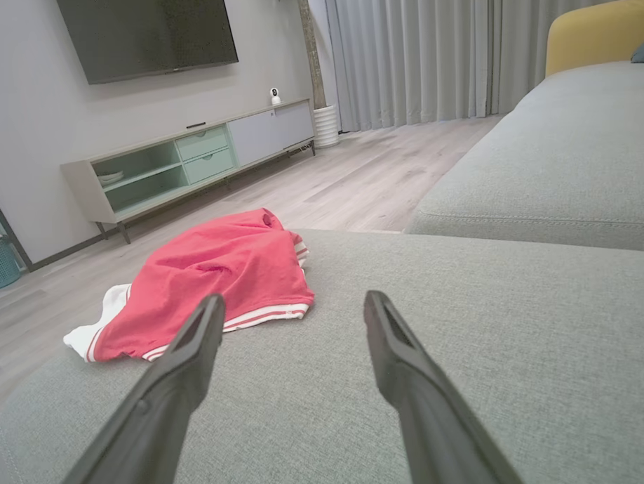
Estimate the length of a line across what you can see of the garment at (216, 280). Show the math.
Physical size ~ 28.4 cm
Opposite edges: (102, 312), (306, 255)
Size in pixels = sqrt((306 - 102)**2 + (312 - 255)**2) = 212 px
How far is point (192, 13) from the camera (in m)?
2.385
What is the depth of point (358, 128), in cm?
400.1
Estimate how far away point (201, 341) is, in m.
0.088
